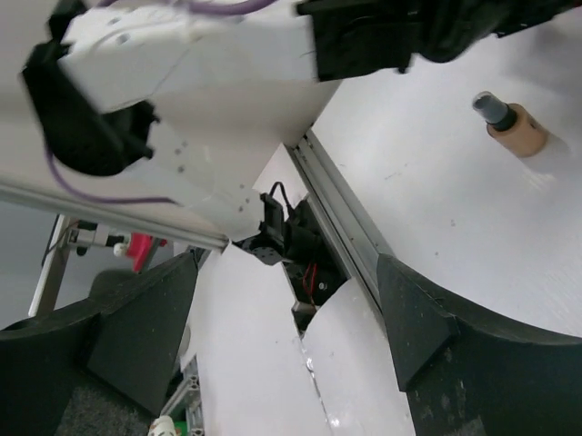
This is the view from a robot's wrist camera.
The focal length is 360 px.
- Need depth of the spot at pixel <251, 299> from the camera.
- Around 73 cm.
- farther from camera: the spot at pixel <5, 271> or the spot at pixel <321, 348>?
- The spot at pixel <5, 271>.
- Calculate the distance from the spot at pixel <234, 302> to the spot at pixel <343, 370>.
- Around 37 cm.
- What depth does the camera see the spot at pixel <343, 370> at?
- Around 48 cm.
- The spot at pixel <15, 272> — depth?
- Around 208 cm.
